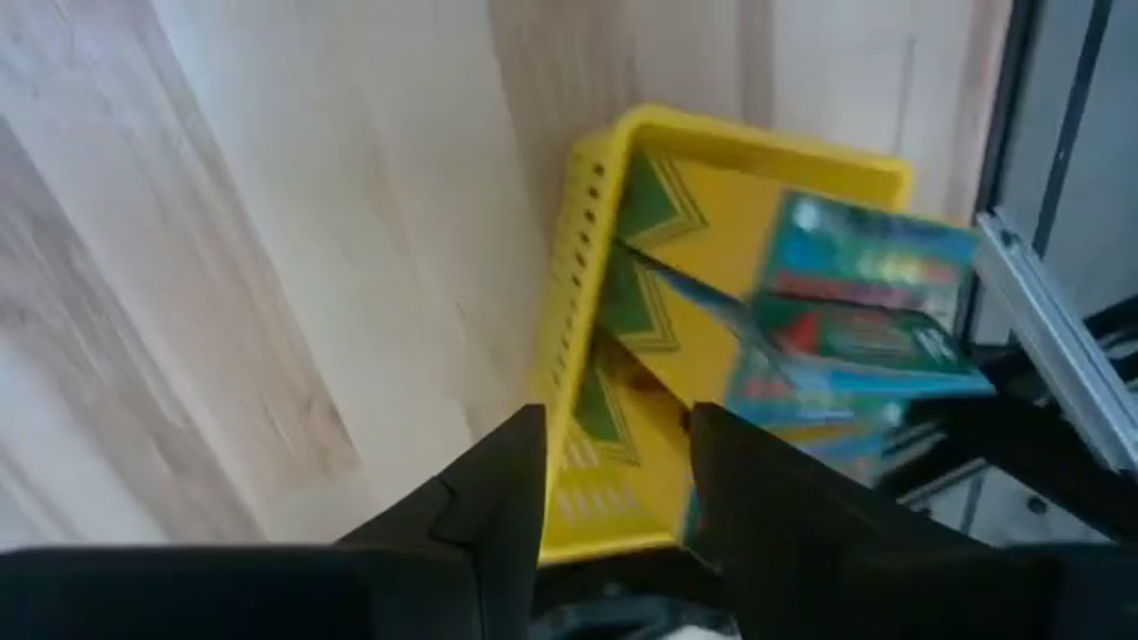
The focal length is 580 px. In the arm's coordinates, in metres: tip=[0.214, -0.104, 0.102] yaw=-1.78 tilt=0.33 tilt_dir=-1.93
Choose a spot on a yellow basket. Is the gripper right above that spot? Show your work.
Yellow basket: pixel (587, 303)
Spot straight below the gripper: (497, 261)
Gap right in the picture: about 0.014 m
Gap up in the picture: about 0.003 m
Picture right, in the arm's axes = (cos(yaw), sin(yaw)) = (cos(-1.78), sin(-1.78)) = (-0.208, -0.978)
Picture up, in the arm's axes = (-sin(yaw), cos(yaw)) = (0.978, -0.208)
Move = gap right * picture right + gap up * picture up = 0.014 * (-0.208, -0.978) + 0.003 * (0.978, -0.208) = (0.000, -0.014) m
Goal = tip + move = (0.214, -0.104) + (0.000, -0.014) = (0.214, -0.118) m
Distance to move = sqrt(0.000^2 + (-0.014)^2) = 0.014 m
Lined up (within 0.02 m)? 0.014 < 0.02, so yes
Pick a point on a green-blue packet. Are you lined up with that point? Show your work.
Green-blue packet: pixel (863, 296)
Spot straight below the gripper: (497, 261)
Gap right in the picture: about 0.071 m
Gap up in the picture: about 0.012 m (measured parallel to the ground, though from here the point appears below the landing spot)
Picture right, in the arm's axes = (cos(yaw), sin(yaw)) = (cos(-1.78), sin(-1.78)) = (-0.208, -0.978)
Picture up, in the arm's axes = (-sin(yaw), cos(yaw)) = (0.978, -0.208)
Move = gap right * picture right + gap up * picture up = 0.071 * (-0.208, -0.978) + 0.012 * (0.978, -0.208) = (-0.003, -0.072) m
Goal = tip + move = (0.214, -0.104) + (-0.003, -0.072) = (0.211, -0.176) m
Distance to move = sqrt((-0.003)^2 + (-0.072)^2) = 0.072 m
Lined up (within 0.02 m)? 0.072 >= 0.02, so no
